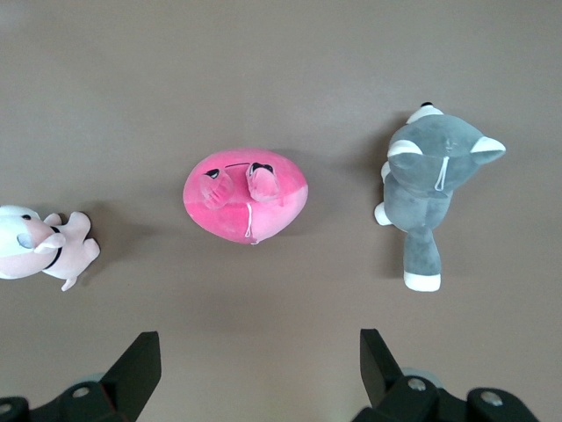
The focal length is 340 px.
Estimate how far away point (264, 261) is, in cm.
63.0
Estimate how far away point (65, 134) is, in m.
0.611
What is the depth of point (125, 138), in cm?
60.4
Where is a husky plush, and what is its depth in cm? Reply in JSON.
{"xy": [435, 153], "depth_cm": 42.0}
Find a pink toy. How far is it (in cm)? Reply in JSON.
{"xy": [244, 193], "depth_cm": 44.7}
